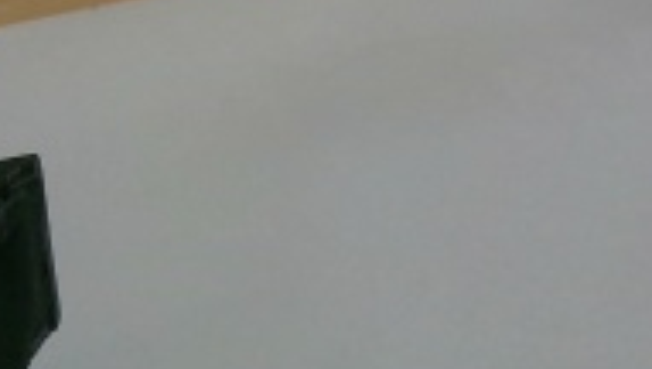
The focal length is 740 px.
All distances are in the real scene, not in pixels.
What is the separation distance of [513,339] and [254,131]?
5.45 inches

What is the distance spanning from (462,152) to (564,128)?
49 millimetres

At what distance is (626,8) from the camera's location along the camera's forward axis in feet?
1.28

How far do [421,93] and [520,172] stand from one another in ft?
0.21

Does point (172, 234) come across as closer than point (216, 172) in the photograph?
Yes

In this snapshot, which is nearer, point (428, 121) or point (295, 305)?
point (295, 305)

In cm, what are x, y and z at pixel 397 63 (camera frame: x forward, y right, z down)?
(34.8, 3.4, -5.7)

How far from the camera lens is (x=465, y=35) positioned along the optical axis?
1.209 feet

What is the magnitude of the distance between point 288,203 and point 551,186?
0.10m

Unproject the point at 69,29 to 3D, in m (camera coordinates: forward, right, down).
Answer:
(0.377, -0.130, -0.079)

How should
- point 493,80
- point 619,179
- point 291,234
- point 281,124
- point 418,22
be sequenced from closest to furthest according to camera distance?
point 291,234
point 619,179
point 281,124
point 493,80
point 418,22

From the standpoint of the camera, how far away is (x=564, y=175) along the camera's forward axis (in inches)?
11.12

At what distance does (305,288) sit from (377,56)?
0.494ft

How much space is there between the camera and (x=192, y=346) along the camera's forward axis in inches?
8.79

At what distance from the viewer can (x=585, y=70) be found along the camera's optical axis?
34.3cm

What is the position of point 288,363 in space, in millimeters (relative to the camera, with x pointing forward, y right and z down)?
(218, -11, 52)

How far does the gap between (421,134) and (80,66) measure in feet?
0.54

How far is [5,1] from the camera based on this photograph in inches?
17.47

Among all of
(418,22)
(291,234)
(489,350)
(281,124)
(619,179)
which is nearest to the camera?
(489,350)

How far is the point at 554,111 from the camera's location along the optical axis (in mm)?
316

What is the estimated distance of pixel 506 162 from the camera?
28.9 centimetres

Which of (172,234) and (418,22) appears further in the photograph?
(418,22)

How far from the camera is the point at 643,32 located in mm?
369
